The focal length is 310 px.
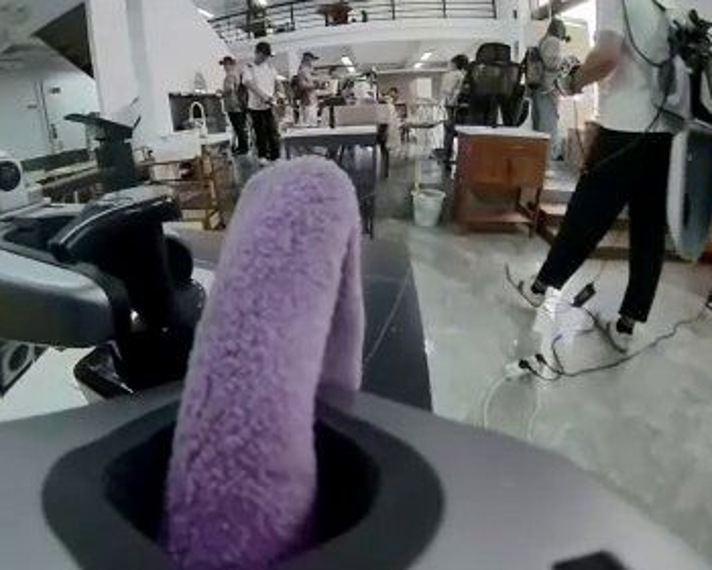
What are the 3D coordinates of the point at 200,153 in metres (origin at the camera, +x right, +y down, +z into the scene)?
(-1.217, -1.057, 2.095)

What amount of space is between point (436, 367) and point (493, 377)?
234mm

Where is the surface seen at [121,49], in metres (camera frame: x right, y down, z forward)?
(-2.678, -2.859, 2.268)

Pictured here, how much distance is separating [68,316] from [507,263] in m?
2.308

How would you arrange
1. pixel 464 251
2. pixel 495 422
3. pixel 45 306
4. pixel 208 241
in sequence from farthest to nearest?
pixel 464 251 → pixel 495 422 → pixel 208 241 → pixel 45 306

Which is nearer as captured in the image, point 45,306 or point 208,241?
point 45,306

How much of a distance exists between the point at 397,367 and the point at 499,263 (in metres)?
2.099

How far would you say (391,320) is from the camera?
0.275 meters

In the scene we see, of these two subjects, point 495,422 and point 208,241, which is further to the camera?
point 495,422

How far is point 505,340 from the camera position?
147.9cm

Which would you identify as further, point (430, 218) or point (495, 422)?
point (430, 218)

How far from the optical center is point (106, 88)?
2.303 m

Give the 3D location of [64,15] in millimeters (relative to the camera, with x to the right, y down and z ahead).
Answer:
(-3425, -3390, 1713)

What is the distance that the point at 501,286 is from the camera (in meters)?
1.868

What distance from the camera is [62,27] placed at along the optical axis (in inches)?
74.20

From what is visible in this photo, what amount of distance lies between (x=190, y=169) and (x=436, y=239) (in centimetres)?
277.3

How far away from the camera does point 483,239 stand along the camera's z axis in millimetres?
2407

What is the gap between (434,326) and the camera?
1.572m

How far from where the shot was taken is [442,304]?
172.5 centimetres

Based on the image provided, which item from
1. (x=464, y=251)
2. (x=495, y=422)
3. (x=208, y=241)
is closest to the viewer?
(x=208, y=241)

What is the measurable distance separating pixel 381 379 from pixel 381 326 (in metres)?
0.058

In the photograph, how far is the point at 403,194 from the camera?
267.3cm

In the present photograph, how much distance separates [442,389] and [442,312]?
50.1cm
